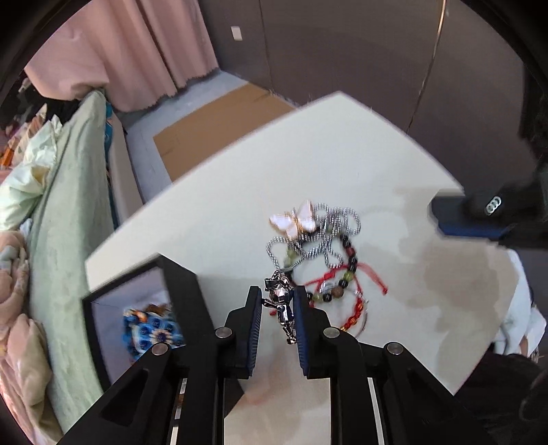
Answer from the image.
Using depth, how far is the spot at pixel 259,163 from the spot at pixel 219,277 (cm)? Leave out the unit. 12.3
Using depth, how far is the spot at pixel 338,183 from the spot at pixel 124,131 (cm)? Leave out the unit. 153.1
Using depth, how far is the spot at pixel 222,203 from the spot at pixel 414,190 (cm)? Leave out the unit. 19.6
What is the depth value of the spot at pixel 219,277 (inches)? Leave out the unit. 6.9
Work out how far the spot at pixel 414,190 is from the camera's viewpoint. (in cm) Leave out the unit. 17.9
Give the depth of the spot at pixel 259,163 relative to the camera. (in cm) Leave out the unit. 21.2
